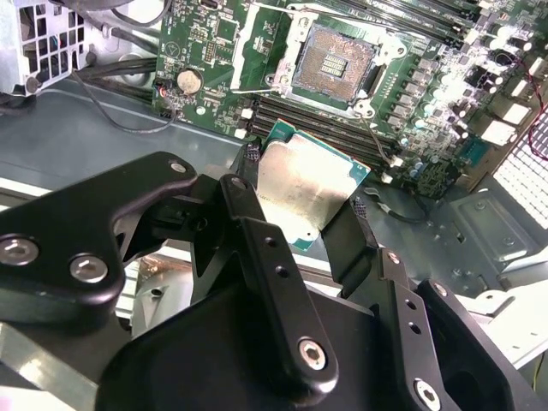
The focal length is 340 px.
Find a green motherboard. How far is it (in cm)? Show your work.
Location: (419, 80)
Opposite edges: (154, 98), (530, 98)
Apparent size = 530 − 154 = 376 px
Real size ≈ 32.0 cm
Distance from the camera = focal length × real size / apparent size = 340 × 32.0 / 376 = 28.9 cm
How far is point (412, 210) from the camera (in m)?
0.324
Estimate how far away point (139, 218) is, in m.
0.100
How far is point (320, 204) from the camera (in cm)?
15.2
